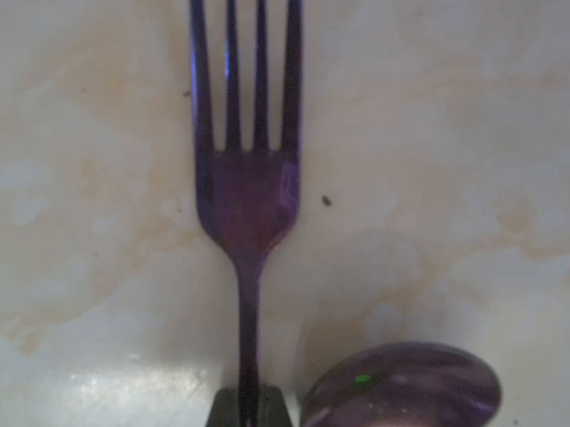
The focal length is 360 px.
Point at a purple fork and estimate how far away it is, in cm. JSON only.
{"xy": [246, 182], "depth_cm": 8.1}
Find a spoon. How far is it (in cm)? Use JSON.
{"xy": [404, 398], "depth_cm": 8.6}
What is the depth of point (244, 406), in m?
0.092
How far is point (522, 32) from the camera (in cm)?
7.9
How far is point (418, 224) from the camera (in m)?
0.087
